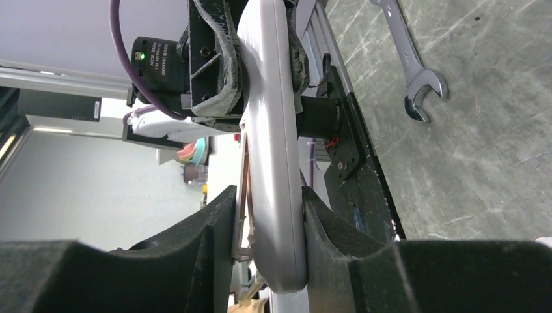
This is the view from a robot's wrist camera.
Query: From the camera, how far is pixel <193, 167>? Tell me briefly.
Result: Roughly 315.0 centimeters.
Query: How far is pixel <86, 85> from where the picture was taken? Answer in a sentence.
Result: It's roughly 67.4 centimeters from the lens.
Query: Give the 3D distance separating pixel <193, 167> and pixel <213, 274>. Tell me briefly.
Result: Estimated: 320.9 centimeters.
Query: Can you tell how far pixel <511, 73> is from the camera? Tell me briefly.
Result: 19.9 centimeters, roughly.
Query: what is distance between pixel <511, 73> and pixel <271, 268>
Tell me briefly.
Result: Around 21.6 centimeters.
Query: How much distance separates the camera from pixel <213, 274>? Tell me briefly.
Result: 8.8 centimeters or so.
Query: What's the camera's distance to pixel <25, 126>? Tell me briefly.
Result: Estimated at 296.2 centimeters.
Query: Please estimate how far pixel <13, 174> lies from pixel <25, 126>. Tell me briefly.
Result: Looks like 52.6 centimeters.
